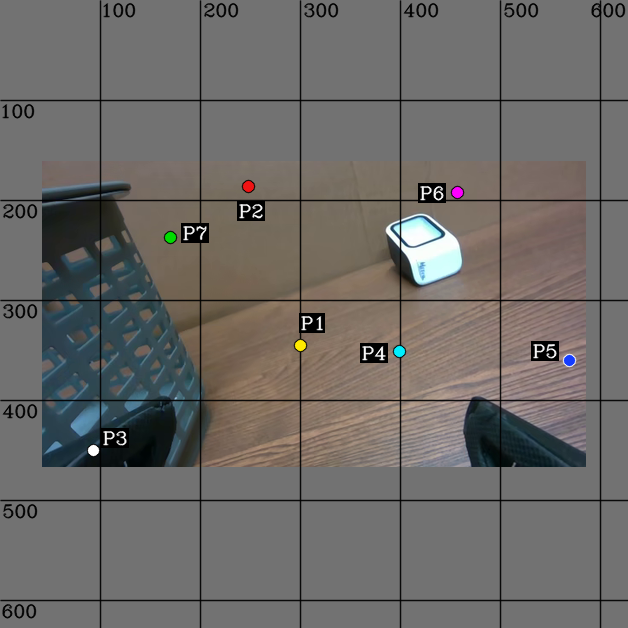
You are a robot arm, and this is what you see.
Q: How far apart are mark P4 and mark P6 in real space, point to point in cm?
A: 40.5
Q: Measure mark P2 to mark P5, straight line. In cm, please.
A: 52.9
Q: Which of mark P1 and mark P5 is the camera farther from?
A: mark P1
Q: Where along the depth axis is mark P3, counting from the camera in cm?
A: 6.0
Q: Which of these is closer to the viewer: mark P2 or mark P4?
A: mark P4
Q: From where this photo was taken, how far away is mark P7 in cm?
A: 53.8
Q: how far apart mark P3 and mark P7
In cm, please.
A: 56.3
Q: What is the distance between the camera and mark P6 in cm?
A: 56.2
